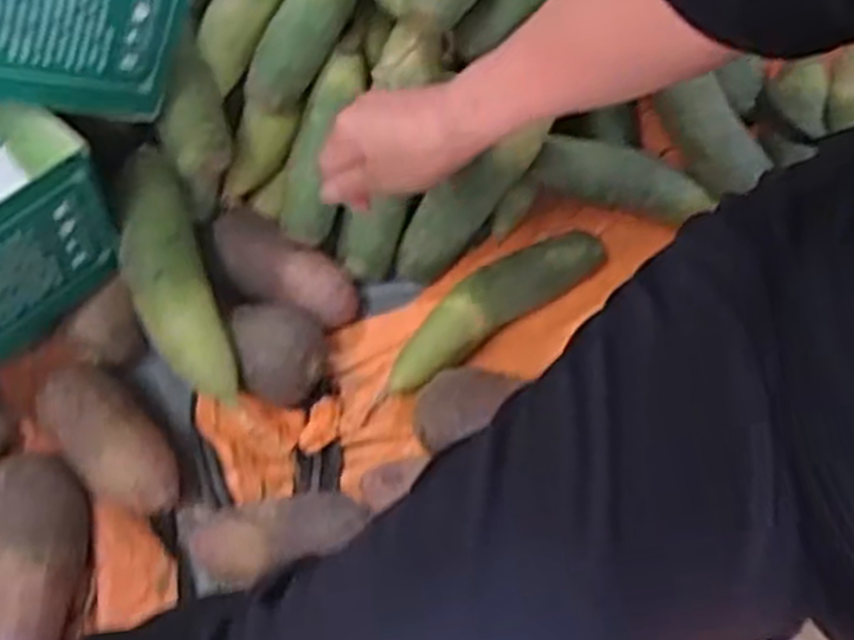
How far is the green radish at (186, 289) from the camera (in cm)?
70.4
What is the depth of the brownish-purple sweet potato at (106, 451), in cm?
68.9
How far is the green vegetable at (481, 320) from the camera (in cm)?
75.9
